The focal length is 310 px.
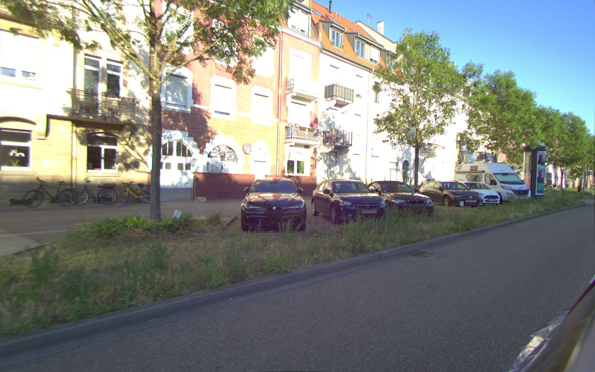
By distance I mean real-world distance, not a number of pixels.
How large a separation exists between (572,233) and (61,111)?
1892cm

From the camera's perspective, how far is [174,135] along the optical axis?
16509mm

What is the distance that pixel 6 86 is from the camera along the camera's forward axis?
459 inches

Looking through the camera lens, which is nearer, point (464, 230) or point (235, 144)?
point (464, 230)

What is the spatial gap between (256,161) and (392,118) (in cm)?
875

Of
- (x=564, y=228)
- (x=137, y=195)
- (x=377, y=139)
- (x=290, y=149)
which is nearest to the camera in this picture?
(x=564, y=228)

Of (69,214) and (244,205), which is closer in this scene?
(244,205)

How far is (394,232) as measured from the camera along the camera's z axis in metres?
7.62

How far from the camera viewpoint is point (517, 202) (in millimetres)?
16665

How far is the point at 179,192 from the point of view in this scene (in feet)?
55.7

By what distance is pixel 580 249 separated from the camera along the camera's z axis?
705 centimetres

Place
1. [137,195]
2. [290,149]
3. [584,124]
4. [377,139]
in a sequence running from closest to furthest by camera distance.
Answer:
1. [137,195]
2. [290,149]
3. [377,139]
4. [584,124]

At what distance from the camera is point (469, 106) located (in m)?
26.7

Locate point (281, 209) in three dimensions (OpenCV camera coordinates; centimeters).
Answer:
(-30, 68, 791)

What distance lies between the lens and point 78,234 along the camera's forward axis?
6.45 meters

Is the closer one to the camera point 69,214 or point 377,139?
point 69,214

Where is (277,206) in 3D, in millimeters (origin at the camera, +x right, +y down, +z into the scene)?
(-417, 603, 8078)

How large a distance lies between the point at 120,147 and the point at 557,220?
19339 mm

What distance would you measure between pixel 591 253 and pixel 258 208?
24.7 ft

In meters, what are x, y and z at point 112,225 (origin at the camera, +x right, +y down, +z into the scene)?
(-4.02, 0.92, 6.85)

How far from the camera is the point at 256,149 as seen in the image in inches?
782

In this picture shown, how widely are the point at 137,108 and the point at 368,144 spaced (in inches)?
735

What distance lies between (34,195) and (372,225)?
13.5 metres
